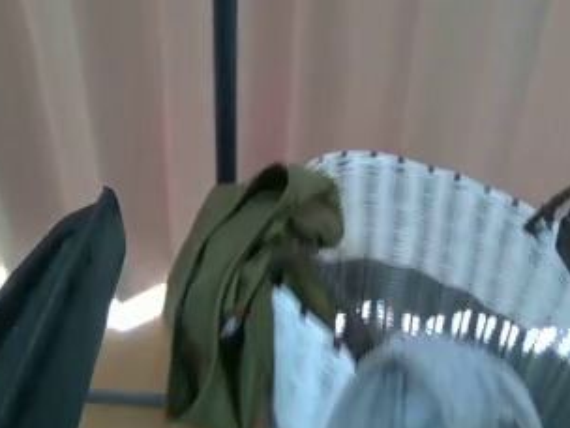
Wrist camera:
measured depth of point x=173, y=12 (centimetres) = 85.0
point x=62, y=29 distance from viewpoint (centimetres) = 84.9
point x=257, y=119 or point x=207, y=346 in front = point x=207, y=346
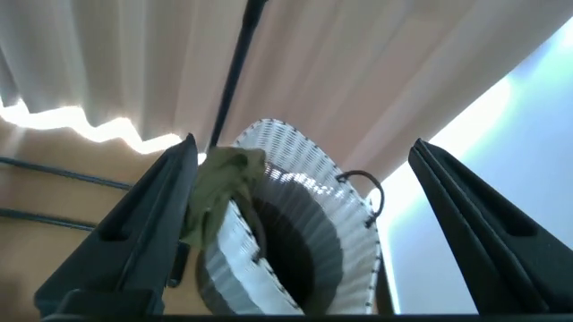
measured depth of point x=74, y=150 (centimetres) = 88.7
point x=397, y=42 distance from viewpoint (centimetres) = 85.1
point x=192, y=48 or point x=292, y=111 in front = point x=192, y=48
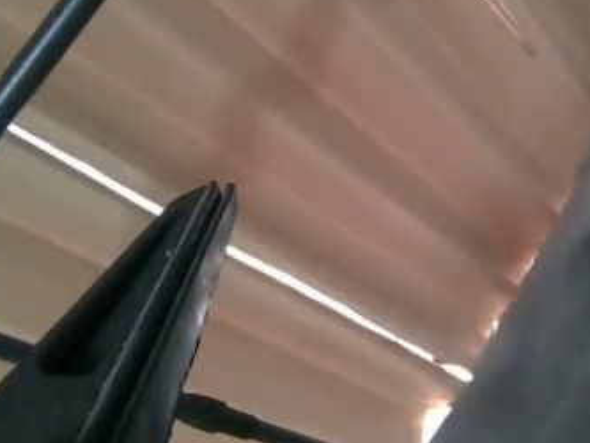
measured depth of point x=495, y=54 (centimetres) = 92.9
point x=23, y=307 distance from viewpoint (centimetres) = 78.5
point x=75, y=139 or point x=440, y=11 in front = point x=75, y=139
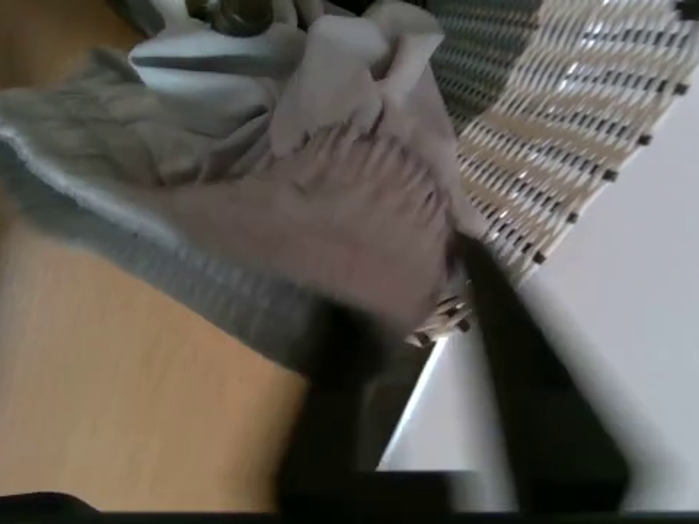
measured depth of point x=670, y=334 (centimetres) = 54.0
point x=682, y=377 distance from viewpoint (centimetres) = 52.1
